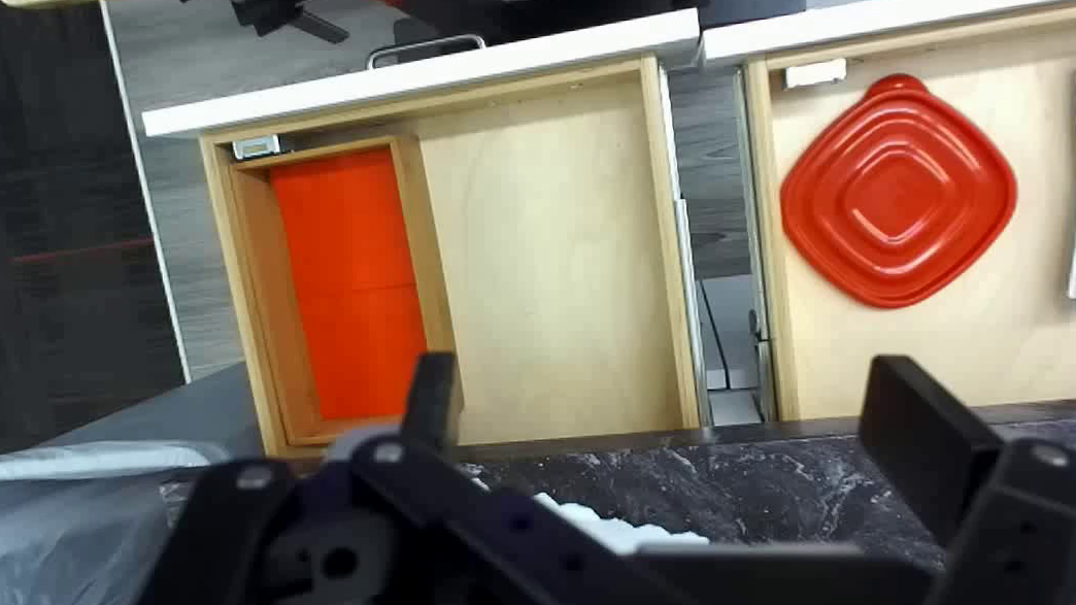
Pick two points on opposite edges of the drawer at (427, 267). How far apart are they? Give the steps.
Real span: about 38.8 cm
Edge pixels: (233, 296), (687, 230)
Apparent span = sqrt((687 - 233)^2 + (296 - 230)^2) = 459 px
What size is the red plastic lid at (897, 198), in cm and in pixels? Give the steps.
Real span: about 16.1 cm
Edge pixels: (826, 128), (966, 267)
Apparent span = sqrt((966 - 826)^2 + (267 - 128)^2) = 197 px
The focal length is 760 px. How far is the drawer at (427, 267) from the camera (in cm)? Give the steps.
Depth = focal length * real span / apparent span = 760 * 38.8 / 459 = 64.2 cm
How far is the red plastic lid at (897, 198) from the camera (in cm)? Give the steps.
Depth = focal length * real span / apparent span = 760 * 16.1 / 197 = 62.1 cm
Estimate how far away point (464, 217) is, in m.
0.692
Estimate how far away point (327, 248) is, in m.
0.703
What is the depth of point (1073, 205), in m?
0.597
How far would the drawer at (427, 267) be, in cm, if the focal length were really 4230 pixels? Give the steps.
Depth = focal length * real span / apparent span = 4230 * 38.8 / 459 = 357.6 cm
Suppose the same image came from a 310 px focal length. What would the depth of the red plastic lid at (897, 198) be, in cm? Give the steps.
Depth = focal length * real span / apparent span = 310 * 16.1 / 197 = 25.3 cm
